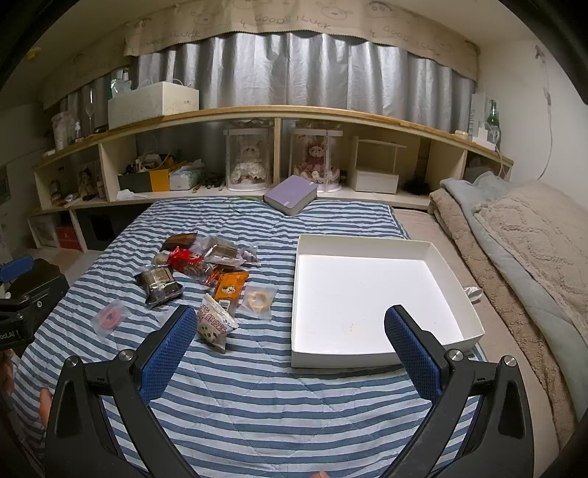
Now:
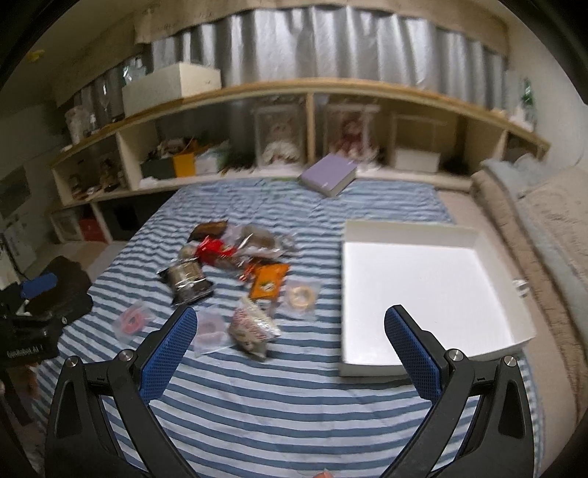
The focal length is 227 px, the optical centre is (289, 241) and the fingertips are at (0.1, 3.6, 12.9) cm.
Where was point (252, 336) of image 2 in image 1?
[214, 328]
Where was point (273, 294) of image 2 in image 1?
[234, 296]
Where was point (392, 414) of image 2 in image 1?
[340, 400]
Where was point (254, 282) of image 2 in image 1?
[217, 286]
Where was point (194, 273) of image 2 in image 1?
[165, 277]
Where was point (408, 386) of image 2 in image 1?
[355, 377]
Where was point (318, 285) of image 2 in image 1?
[273, 291]
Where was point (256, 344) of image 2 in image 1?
[217, 336]
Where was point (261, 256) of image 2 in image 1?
[224, 264]
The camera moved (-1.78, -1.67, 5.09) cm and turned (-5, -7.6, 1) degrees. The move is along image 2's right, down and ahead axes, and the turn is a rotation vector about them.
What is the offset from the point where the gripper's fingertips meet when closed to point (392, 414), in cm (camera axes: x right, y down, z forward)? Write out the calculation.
Same point in image 1: (340, 400)
Lens distortion: too large to triangulate
Estimated depth ≈ 17.5 cm
Right of the camera ≈ 11.3 cm
Down from the camera ≈ 18.9 cm
From the fingertips = (right, down, depth) − fingertips = (11.3, 18.9, 17.5) − (0.1, 3.6, 12.9) = (11.2, 15.3, 4.6) cm
Between the fingers? no
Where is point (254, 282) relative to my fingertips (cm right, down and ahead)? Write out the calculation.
Same point in image 1: (217, 286)
Lens distortion: too large to triangulate
Estimated depth ≈ 32.7 cm
Right of the camera = (x − centre x) × depth ÷ focal length = (254 − 289) × 32.7 ÷ 227 = -5.0 cm
Down from the camera = (y − centre y) × depth ÷ focal length = (282 − 241) × 32.7 ÷ 227 = 5.9 cm
From the fingertips = (right, down, depth) − fingertips = (-5.0, 5.9, 32.7) − (0.1, 3.6, 12.9) = (-5.1, 2.3, 19.8) cm
Between the fingers? no
